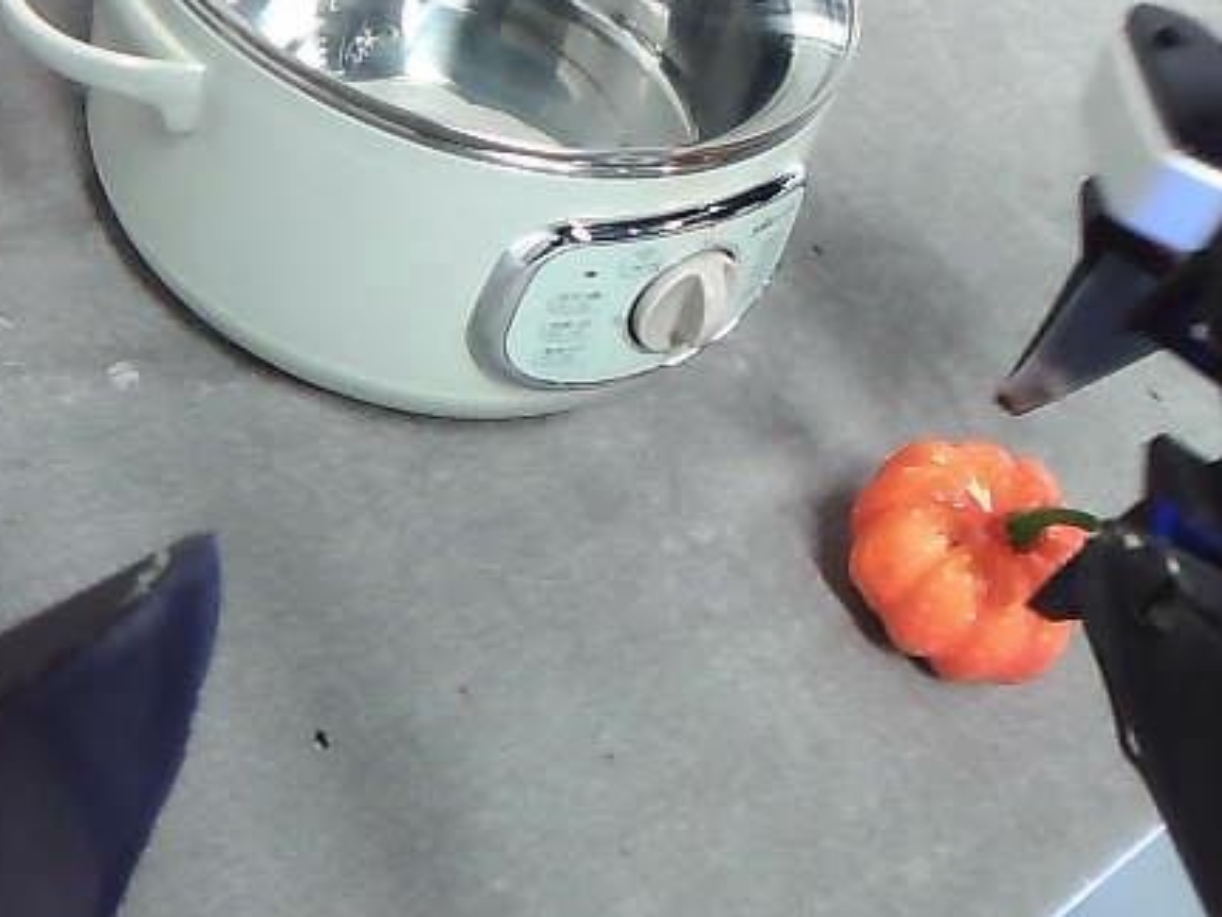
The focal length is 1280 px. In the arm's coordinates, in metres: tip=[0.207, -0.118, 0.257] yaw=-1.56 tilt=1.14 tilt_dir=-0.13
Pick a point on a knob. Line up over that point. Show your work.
Knob: at (683, 309)
Where the gripper would land: below the image
Error right in the image ≈ 0.059 m
Error up in the image ≈ 0.203 m
Image right, in the arm's axes = (cos(yaw), sin(yaw)) = (cos(-1.56), sin(-1.56)) = (0.011, -1.000)
Image up, in the arm's axes = (-sin(yaw), cos(yaw)) = (1.000, 0.011)
Move = error right × image right + error up × image up = 0.059 × (0.011, -1.000) + 0.203 × (1.000, 0.011) = (0.204, -0.057) m
New position = tip + move = (0.207, -0.118) + (0.204, -0.057) = (0.411, -0.175) m
Distance to move = √(0.204² + (-0.057)²) = 0.212 m
Lined up to begin with (within 0.02 m)? 0.212 ≥ 0.02, so no
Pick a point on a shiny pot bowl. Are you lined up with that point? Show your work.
Shiny pot bowl: at (456, 66)
Where the gripper would land: below the image
Error right in the image ≈ -0.020 m
Error up in the image ≈ 0.372 m
Image right, in the arm's axes = (cos(yaw), sin(yaw)) = (cos(-1.56), sin(-1.56)) = (0.011, -1.000)
Image up, in the arm's axes = (-sin(yaw), cos(yaw)) = (1.000, 0.011)
Move = error right × image right + error up × image up = -0.020 × (0.011, -1.000) + 0.372 × (1.000, 0.011) = (0.372, 0.024) m
New position = tip + move = (0.207, -0.118) + (0.372, 0.024) = (0.579, -0.094) m
Distance to move = √(0.372² + 0.024²) = 0.373 m
Lined up (within 0.02 m)? 0.373 ≥ 0.02, so no
